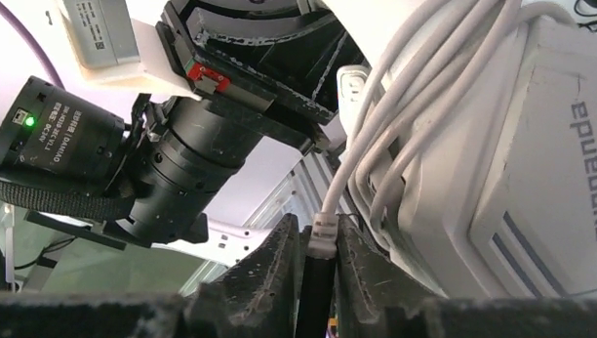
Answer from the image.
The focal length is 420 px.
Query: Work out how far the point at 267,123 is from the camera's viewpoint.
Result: The range from the camera to the point at 267,123 is 22.3 cm.
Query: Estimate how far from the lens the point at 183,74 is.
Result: The camera is separated from the point at 183,74 by 19.7 cm.
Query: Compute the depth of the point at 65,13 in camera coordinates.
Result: From the lens, the point at 65,13 is about 15.8 cm away.
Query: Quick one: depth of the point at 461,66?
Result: The point at 461,66 is at a depth of 10.8 cm.
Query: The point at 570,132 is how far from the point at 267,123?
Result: Taking depth into account, the point at 267,123 and the point at 570,132 are 14.7 cm apart.
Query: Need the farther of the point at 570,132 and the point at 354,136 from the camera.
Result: When the point at 570,132 and the point at 354,136 are compared by camera distance, the farther is the point at 354,136.
